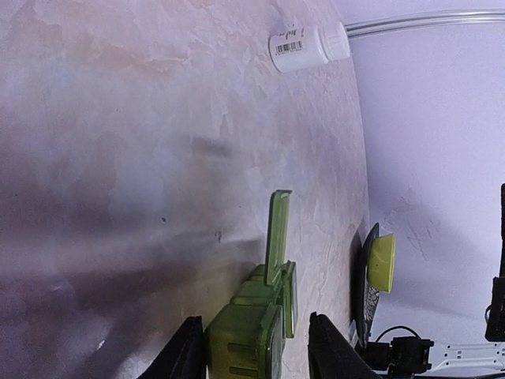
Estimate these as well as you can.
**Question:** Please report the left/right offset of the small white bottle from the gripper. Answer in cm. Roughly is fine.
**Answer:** 4 cm right

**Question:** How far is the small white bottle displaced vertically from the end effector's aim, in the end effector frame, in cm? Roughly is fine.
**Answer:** 10 cm up

